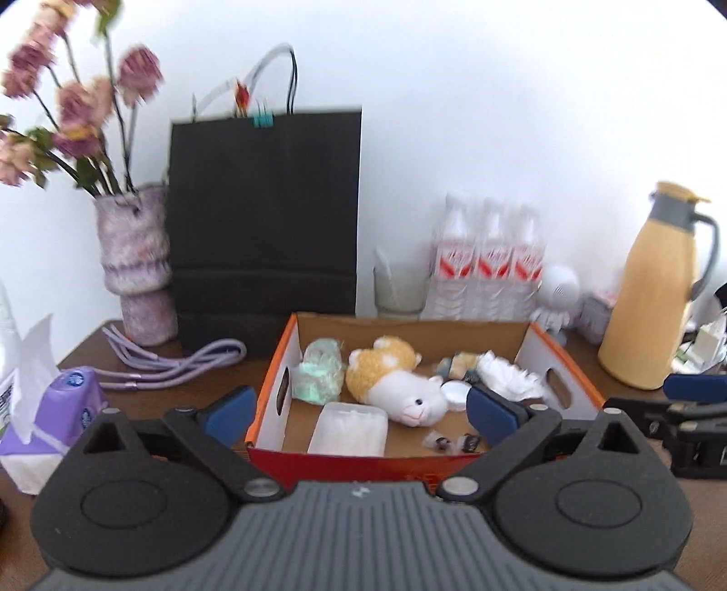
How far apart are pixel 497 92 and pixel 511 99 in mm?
26

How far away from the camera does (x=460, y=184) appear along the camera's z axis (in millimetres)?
480

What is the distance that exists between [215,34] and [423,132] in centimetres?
36.8

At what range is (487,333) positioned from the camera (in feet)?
1.427

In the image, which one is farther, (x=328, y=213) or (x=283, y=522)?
(x=328, y=213)

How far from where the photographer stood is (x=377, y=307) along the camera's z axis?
1.637 ft

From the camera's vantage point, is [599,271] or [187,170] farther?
[599,271]

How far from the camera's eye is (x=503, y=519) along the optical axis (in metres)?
0.047

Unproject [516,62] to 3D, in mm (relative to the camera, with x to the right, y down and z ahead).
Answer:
(244, -384, 396)

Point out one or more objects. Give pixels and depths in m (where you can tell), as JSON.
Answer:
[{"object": "tissue pack", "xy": [54, 409]}, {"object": "black paper bag", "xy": [263, 214], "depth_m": 0.385}, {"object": "cardboard box", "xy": [275, 363], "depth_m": 0.322}, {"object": "glass", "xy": [400, 287]}, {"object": "green packet", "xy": [318, 370], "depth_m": 0.347}, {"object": "clear plastic case", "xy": [349, 427]}]

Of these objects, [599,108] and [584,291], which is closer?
[599,108]

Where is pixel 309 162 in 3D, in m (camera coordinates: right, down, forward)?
(-0.061, -0.164, 0.362)

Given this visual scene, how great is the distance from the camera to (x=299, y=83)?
0.410 metres

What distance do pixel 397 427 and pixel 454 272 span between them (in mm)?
242

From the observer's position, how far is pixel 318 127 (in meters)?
0.347

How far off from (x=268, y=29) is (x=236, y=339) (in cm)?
46.6

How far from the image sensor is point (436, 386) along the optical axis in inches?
13.45

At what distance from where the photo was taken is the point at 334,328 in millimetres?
427
